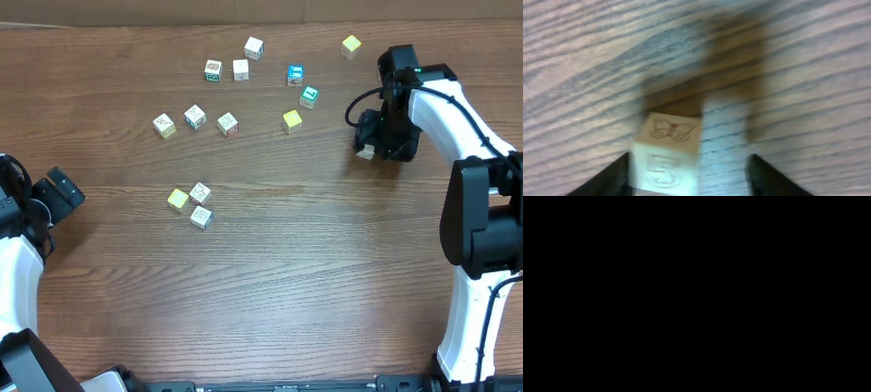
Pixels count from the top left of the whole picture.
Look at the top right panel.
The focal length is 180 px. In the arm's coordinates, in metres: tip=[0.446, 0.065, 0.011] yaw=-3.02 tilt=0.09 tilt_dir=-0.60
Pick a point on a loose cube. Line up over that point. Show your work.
Loose cube: pixel (667, 155)
Going straight down, the gripper lands at: (694, 162)
Error right in the picture ~ -0.011 m
Error up in the picture ~ 0.014 m
Picture right, in the arm's axes = (cos(yaw), sin(yaw)) = (cos(-3.02), sin(-3.02)) = (-0.993, -0.121)
Picture up, in the arm's axes = (-sin(yaw), cos(yaw)) = (0.121, -0.993)
Move = error right * picture right + error up * picture up = -0.011 * (-0.993, -0.121) + 0.014 * (0.121, -0.993) = (0.013, -0.013) m
Goal = tip + move = (0.446, 0.065) + (0.013, -0.013) = (0.459, 0.052) m
Length of the move = sqrt(0.013**2 + (-0.013)**2) = 0.018 m
Lined up before the move (within 0.02 m)? 0.018 < 0.02, so yes
